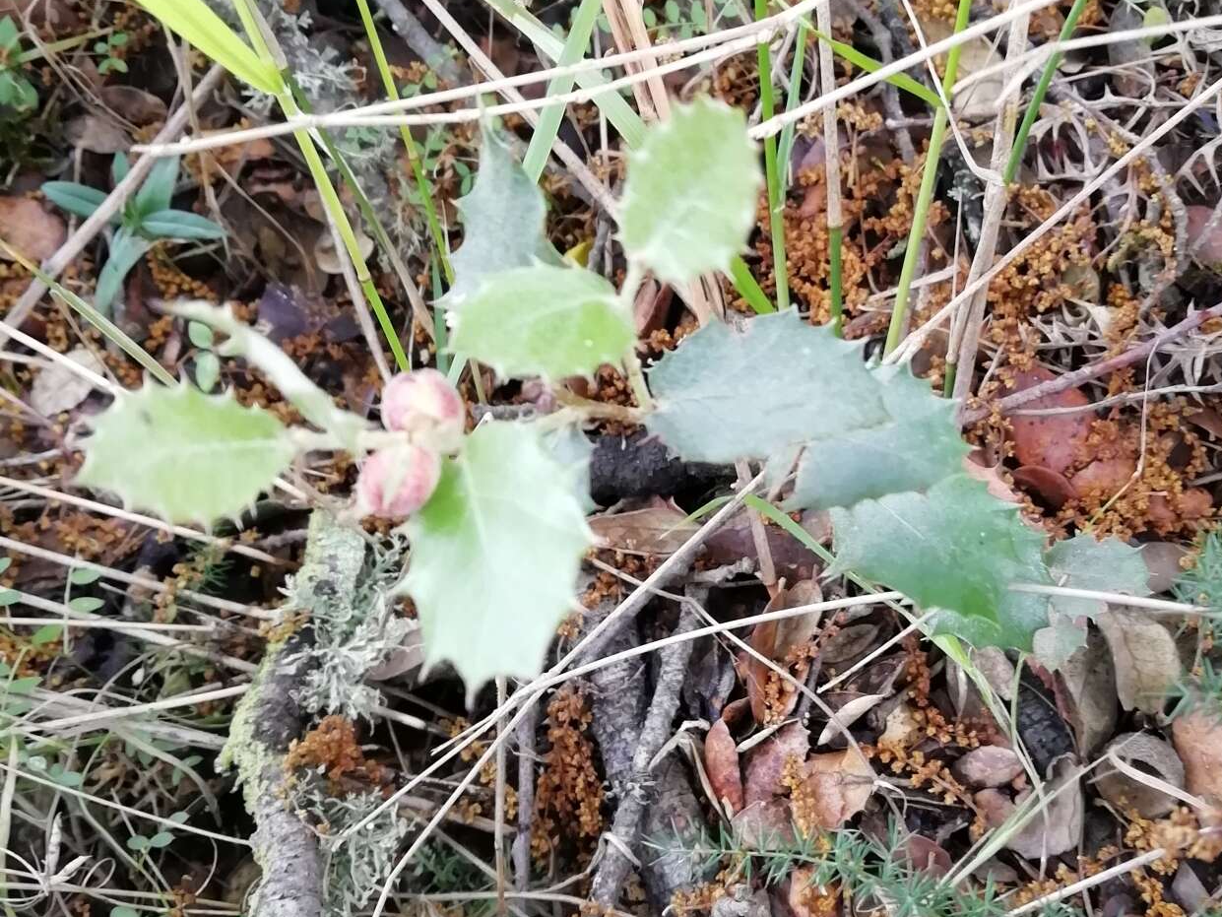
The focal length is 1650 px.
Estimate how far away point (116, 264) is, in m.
0.35
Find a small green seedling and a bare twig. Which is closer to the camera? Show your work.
Small green seedling: at (134, 223), depth ≈ 35.7 cm
Bare twig: at (1140, 346), depth ≈ 31.1 cm
Depths: 31.1 < 35.7
Closer: bare twig
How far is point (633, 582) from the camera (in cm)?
31.8
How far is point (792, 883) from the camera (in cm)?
30.2
